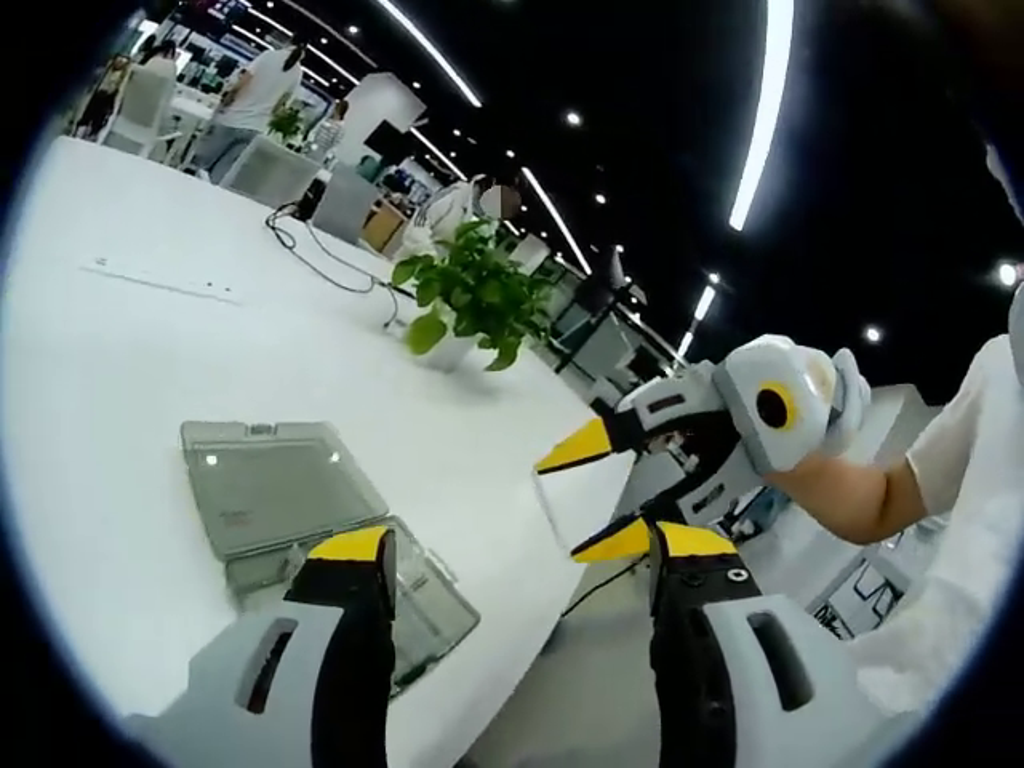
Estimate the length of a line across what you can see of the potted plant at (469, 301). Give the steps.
Actual size ~ 28.5 cm
Endpoints: (438, 248), (509, 366)
Size in pixels = sqrt((509 - 438)**2 + (366 - 248)**2) = 138 px
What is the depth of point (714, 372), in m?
0.181
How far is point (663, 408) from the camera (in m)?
0.185
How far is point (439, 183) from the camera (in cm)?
484.8
